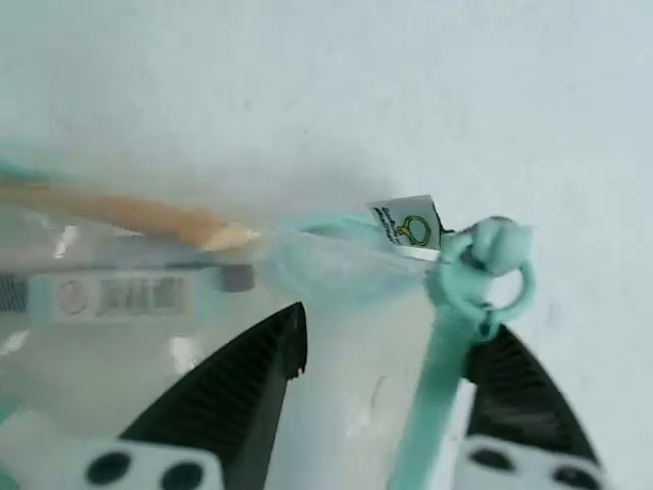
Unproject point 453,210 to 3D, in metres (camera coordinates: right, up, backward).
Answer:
(0.051, 0.015, -0.202)

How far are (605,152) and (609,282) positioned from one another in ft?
0.191

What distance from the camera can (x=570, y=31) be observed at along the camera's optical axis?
0.211 meters

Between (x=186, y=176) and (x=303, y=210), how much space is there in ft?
0.172

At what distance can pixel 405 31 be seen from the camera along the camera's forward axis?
208 millimetres

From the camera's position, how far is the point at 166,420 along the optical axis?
0.086 metres

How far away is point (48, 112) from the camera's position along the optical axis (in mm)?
197

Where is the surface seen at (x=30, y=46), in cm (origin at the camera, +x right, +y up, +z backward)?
(-13.3, 8.6, -19.9)

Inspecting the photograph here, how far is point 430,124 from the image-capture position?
205mm

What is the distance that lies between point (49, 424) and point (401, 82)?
0.200 m

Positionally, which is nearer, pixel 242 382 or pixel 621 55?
pixel 242 382

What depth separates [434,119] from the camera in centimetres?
20.5

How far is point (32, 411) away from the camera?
0.579 feet

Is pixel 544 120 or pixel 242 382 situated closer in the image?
pixel 242 382

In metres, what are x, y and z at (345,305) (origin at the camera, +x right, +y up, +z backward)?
(0.004, -0.026, -0.197)

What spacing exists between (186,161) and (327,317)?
9.0 cm

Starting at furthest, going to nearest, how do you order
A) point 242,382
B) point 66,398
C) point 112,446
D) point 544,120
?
point 544,120, point 66,398, point 242,382, point 112,446

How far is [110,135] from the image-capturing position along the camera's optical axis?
19.8cm

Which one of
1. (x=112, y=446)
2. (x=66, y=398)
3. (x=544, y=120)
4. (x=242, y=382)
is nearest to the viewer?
(x=112, y=446)

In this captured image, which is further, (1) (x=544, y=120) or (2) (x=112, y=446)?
(1) (x=544, y=120)

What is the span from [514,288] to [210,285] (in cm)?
13.1

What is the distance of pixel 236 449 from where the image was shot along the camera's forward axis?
0.276ft

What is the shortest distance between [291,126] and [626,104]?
0.153m
